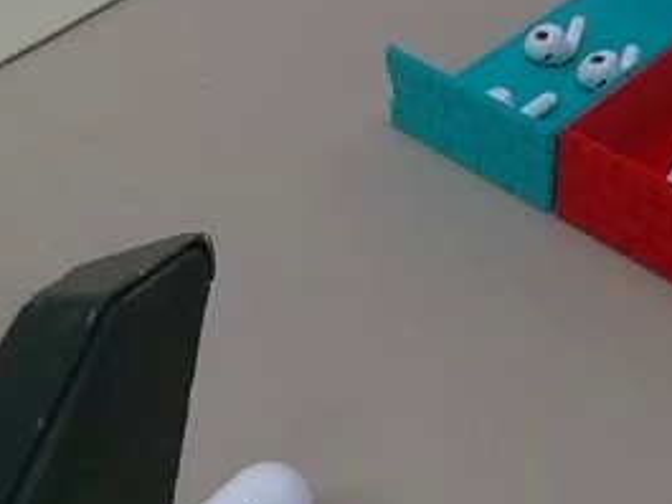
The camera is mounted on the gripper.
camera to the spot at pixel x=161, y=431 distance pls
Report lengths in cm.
About 9.0 cm.
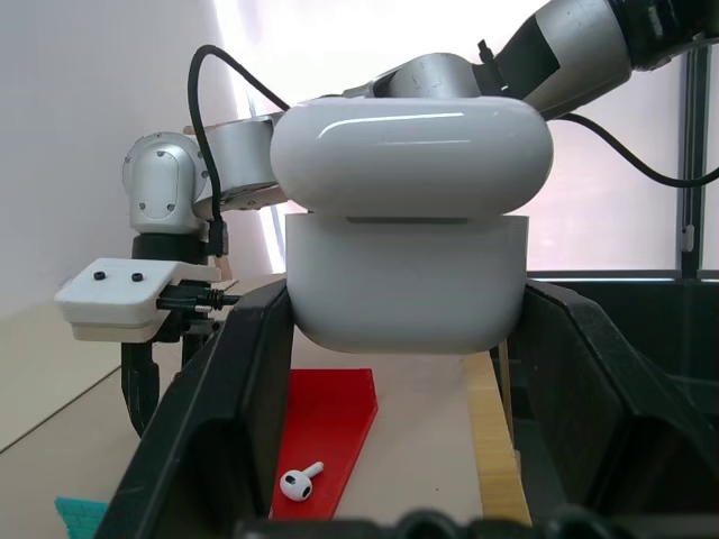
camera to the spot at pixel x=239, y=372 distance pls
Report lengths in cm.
About 6.5 cm.
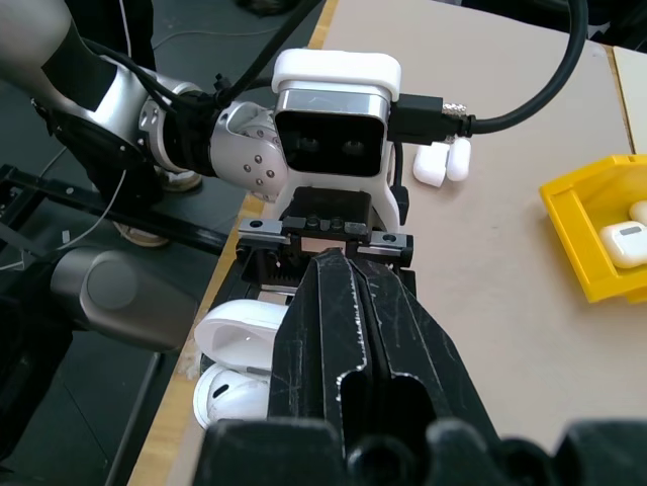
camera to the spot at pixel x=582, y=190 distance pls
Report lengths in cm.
About 37.4 cm.
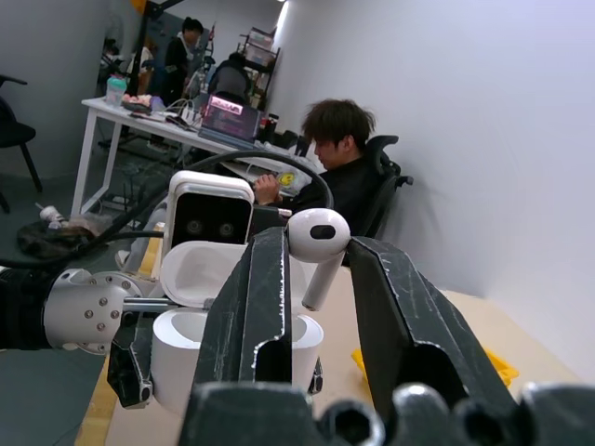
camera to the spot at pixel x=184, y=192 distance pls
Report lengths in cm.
About 19.8 cm.
